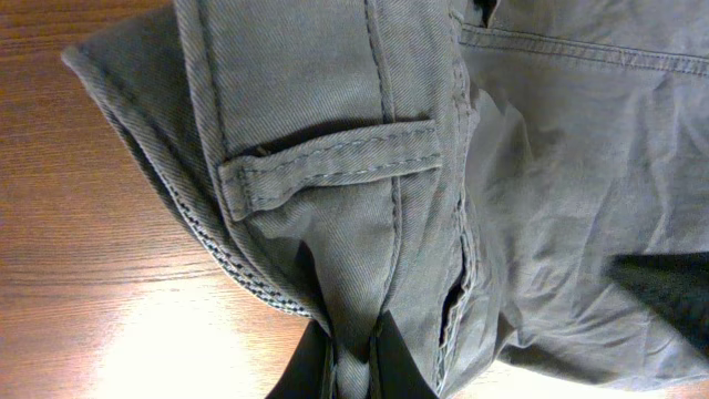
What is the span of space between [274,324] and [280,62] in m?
0.25

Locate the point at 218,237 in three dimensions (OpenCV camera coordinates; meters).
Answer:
(-0.035, 0.010, 0.092)

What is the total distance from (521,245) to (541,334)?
8.9 cm

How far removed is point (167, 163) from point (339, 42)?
49 mm

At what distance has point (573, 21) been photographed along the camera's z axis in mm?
224

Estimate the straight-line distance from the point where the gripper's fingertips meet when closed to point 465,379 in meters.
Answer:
0.26

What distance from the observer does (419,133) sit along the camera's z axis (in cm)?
8.5

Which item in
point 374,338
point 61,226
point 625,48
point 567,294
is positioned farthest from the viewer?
point 567,294

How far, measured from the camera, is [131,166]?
0.24 meters

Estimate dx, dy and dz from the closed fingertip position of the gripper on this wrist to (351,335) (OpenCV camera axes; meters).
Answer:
(0.000, -0.002, -0.012)

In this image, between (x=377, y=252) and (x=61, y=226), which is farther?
(x=61, y=226)

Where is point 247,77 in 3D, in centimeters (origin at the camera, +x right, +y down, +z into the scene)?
(-2.4, -2.7, 8.0)

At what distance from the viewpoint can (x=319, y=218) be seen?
3.50 inches

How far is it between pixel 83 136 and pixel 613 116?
35.7 cm

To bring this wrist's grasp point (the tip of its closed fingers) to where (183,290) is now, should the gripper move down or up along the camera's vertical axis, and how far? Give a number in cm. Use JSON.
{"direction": "down", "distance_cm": 3.7}

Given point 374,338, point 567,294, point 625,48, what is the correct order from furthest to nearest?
point 567,294, point 625,48, point 374,338

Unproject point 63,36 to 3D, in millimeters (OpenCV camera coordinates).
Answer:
(-177, -100, 216)

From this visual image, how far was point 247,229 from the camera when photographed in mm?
89

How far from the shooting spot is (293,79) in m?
0.08

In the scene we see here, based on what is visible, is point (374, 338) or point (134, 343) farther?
point (134, 343)

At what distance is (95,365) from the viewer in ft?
0.98

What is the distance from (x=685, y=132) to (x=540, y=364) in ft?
0.69

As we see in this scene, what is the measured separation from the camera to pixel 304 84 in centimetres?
8.2

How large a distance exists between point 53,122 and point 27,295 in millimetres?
143

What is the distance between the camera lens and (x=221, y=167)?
0.08 metres

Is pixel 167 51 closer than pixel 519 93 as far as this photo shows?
Yes

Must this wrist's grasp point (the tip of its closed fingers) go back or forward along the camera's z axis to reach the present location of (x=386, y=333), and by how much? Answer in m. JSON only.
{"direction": "back", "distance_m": 0.018}
